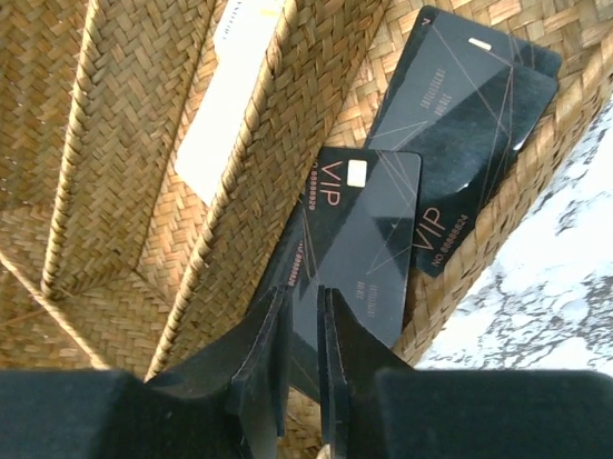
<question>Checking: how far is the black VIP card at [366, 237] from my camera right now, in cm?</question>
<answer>About 19.1 cm from the camera.</answer>
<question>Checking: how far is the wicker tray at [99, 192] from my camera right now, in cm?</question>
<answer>Estimated at 22.7 cm.</answer>
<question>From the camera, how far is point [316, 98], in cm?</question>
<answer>Somewhere near 16.7 cm.</answer>
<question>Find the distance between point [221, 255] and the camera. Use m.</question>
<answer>About 0.182 m from the camera.</answer>
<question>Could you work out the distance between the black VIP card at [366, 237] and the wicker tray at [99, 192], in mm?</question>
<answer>Roughly 139 mm in a straight line.</answer>
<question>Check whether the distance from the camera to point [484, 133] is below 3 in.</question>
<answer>Nope</answer>
